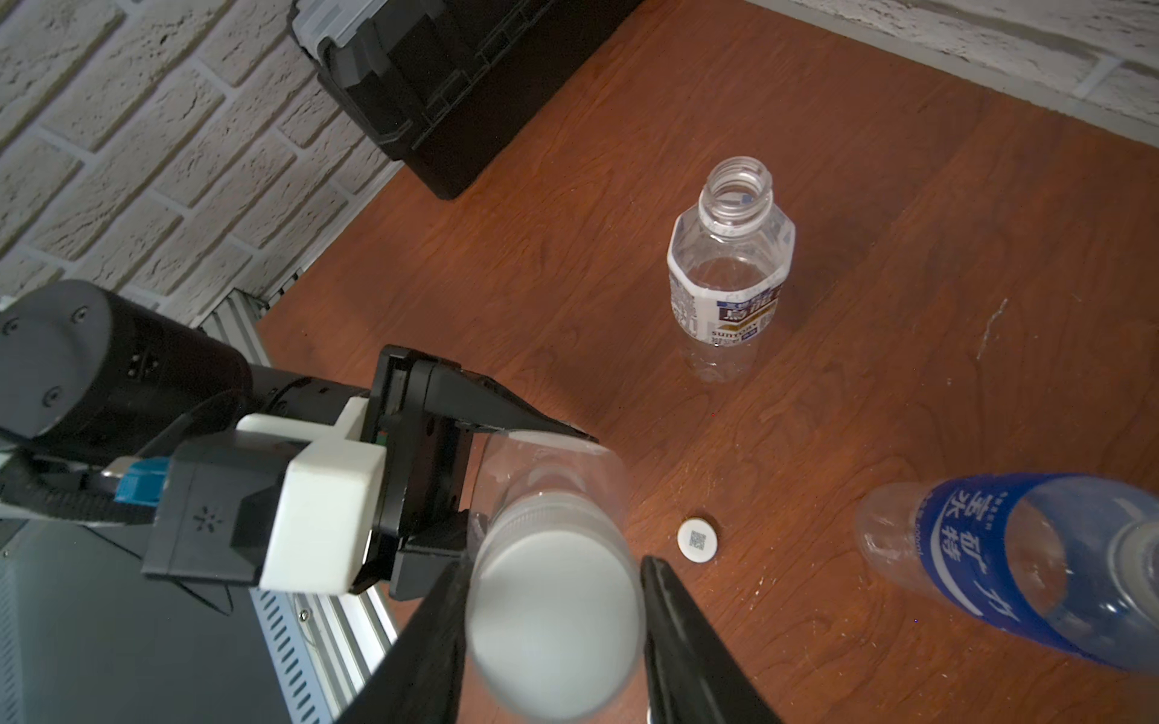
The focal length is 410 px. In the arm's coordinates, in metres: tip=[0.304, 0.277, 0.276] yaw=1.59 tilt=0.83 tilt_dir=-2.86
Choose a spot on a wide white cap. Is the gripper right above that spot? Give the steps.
Wide white cap: at (555, 619)
Going straight down, the gripper lands at: (561, 587)
Gap right in the picture ~ 0.003 m
Gap up in the picture ~ -0.003 m
Picture right, in the arm's axes = (cos(yaw), sin(yaw)) = (cos(1.59), sin(1.59)) = (-0.019, 1.000)
Picture up, in the arm's axes = (-sin(yaw), cos(yaw)) = (-1.000, -0.019)
Move = gap right * picture right + gap up * picture up = 0.003 * (-0.019, 1.000) + (-0.003) * (-1.000, -0.019) = (0.003, 0.003) m
New position = tip + move = (0.304, 0.277) + (0.003, 0.003) = (0.307, 0.280) m
Length of the move = sqrt(0.003**2 + 0.003**2) = 0.004 m
Lined up (within 0.02 m)? 0.004 < 0.02, so yes
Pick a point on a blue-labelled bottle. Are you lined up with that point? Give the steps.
Blue-labelled bottle: at (1027, 563)
Going straight down, the gripper lands at: (561, 587)
Gap right in the picture ~ 0.147 m
Gap up in the picture ~ -0.001 m
Picture right, in the arm's axes = (cos(yaw), sin(yaw)) = (cos(1.59), sin(1.59)) = (-0.019, 1.000)
Picture up, in the arm's axes = (-sin(yaw), cos(yaw)) = (-1.000, -0.019)
Move = gap right * picture right + gap up * picture up = 0.147 * (-0.019, 1.000) + (-0.001) * (-1.000, -0.019) = (-0.002, 0.147) m
New position = tip + move = (0.304, 0.277) + (-0.002, 0.147) = (0.302, 0.424) m
Length of the move = sqrt((-0.002)**2 + 0.147**2) = 0.147 m
Lined up (within 0.02 m)? 0.147 >= 0.02, so no
